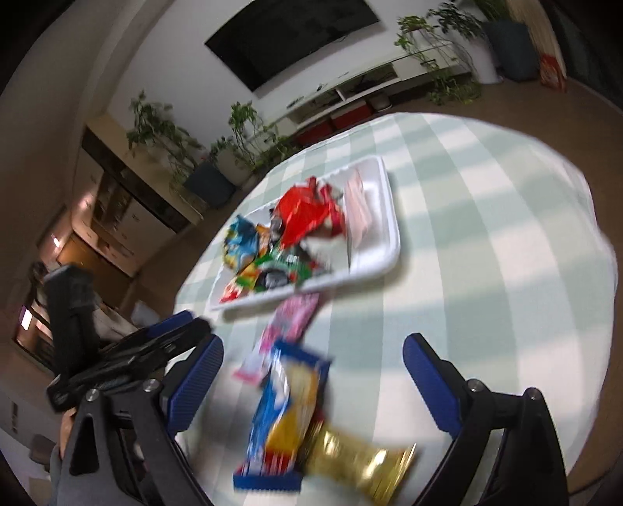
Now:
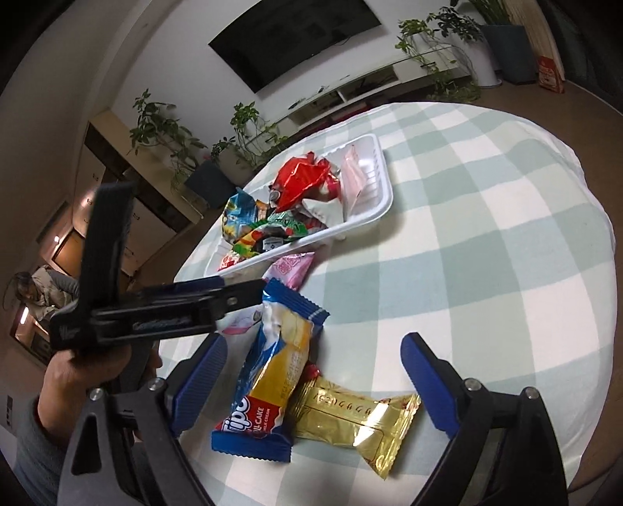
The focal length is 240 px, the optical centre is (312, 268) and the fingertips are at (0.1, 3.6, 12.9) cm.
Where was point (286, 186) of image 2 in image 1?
[288, 223]
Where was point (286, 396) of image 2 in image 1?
[297, 444]
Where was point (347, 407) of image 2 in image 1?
[350, 451]
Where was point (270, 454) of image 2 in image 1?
[283, 485]
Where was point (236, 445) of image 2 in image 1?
[253, 482]
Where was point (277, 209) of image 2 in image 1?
[279, 244]
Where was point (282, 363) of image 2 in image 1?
[293, 417]
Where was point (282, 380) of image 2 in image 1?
[293, 431]
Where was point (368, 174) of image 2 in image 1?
[373, 210]
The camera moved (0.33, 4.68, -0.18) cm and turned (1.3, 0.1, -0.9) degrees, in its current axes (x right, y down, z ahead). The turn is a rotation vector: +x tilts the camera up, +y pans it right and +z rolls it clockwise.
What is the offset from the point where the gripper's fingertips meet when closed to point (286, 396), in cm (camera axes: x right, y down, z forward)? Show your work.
Match in image 1: (297, 444)
Lens distortion: too large to triangulate
Estimated depth ≈ 13.5 cm
Right of the camera ≈ -1.6 cm
Down from the camera ≈ 8.0 cm
Offset = (right, down, depth) - fingertips = (-1.6, 8.0, 13.5) - (0.1, 3.6, 12.9) = (-1.7, 4.4, 0.6) cm
Between the fingers? no
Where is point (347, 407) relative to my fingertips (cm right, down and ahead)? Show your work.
Match in image 1: (350, 451)
Lens distortion: too large to triangulate
Estimated depth ≈ 12.2 cm
Right of the camera ≈ 2.0 cm
Down from the camera ≈ 8.1 cm
Offset = (right, down, depth) - fingertips = (2.0, 8.1, 12.2) - (0.1, 3.6, 12.9) = (1.9, 4.5, -0.7) cm
Between the fingers? no
